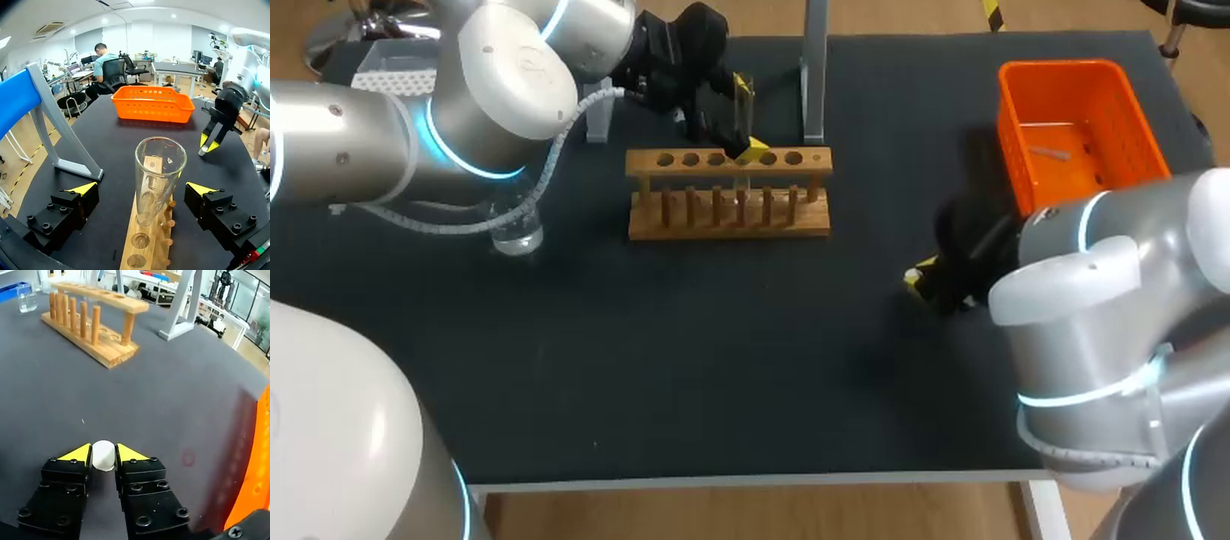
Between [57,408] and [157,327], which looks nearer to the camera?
[57,408]

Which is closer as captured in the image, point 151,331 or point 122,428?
point 122,428

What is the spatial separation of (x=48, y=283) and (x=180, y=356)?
571 mm

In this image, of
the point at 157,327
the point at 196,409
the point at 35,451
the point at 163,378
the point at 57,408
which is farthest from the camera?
the point at 157,327

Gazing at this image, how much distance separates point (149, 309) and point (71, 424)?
16.92 inches

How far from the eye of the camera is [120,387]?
18.9 centimetres

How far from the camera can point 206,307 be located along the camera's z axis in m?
2.501

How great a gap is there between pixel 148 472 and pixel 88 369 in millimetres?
163

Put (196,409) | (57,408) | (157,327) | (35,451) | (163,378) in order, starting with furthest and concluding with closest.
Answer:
(157,327), (163,378), (196,409), (57,408), (35,451)

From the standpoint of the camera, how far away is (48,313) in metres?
0.261

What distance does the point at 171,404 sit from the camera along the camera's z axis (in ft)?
0.626

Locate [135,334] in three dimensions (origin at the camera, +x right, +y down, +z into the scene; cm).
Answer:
(0.6, -14.0, 28.2)

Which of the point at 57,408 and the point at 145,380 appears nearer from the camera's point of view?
the point at 57,408

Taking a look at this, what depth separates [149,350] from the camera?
25.4cm

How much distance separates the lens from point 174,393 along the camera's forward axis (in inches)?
8.00

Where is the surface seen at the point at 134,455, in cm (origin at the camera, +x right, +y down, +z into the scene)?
(0.0, 3.3, 9.5)

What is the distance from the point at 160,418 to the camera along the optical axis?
0.572ft

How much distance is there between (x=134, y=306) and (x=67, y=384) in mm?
130

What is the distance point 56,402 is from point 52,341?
0.137m

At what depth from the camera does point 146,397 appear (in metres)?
0.188

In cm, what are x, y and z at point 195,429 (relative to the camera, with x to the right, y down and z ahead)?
(7.5, 3.1, 17.5)

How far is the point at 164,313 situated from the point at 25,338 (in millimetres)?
404

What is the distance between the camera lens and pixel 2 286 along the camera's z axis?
915 mm
